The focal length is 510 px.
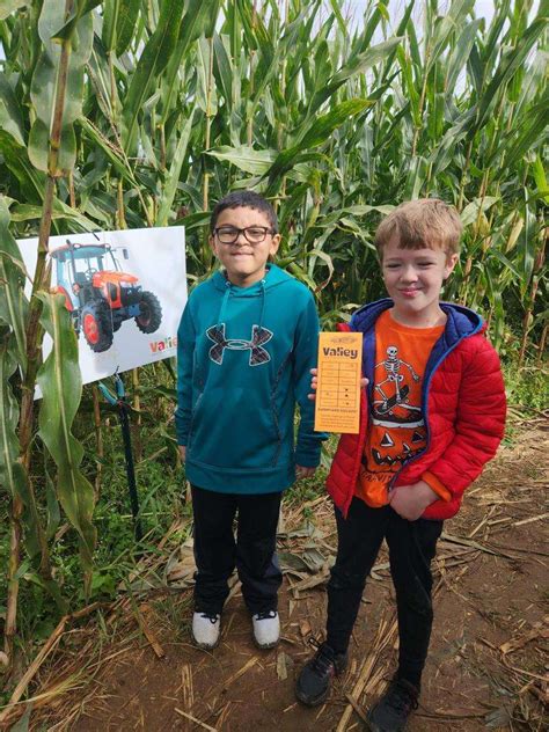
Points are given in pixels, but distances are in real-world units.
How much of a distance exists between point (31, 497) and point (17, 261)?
66 centimetres

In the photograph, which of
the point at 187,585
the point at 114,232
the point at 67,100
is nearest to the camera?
the point at 67,100

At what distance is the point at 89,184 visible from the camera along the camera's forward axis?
1.90 meters

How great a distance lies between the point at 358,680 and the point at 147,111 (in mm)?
2243

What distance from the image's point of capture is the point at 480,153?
319cm

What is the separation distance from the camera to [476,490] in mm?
2775

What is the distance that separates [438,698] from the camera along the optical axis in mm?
1590

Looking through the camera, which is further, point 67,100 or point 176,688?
point 176,688

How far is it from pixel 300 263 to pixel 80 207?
4.87 ft

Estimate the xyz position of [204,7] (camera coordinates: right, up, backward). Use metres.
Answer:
(-0.21, 1.06, -1.50)

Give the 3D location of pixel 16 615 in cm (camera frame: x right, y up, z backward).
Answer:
(-86, -83, -170)

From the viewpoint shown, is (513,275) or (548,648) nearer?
(548,648)

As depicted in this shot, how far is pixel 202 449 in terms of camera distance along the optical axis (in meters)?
1.61

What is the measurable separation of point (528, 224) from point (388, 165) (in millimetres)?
1032

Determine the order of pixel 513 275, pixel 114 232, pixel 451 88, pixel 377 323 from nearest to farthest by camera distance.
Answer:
pixel 377 323
pixel 114 232
pixel 451 88
pixel 513 275

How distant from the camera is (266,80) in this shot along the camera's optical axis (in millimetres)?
2064

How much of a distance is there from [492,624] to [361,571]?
2.47 ft

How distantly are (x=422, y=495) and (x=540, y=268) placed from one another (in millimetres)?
3067

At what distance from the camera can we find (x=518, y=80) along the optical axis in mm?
2650

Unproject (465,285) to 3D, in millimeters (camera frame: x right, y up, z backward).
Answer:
(1213, 513, -3244)

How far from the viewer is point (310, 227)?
2.45 m

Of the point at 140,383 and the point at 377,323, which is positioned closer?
the point at 377,323

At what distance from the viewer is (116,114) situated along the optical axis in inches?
71.7
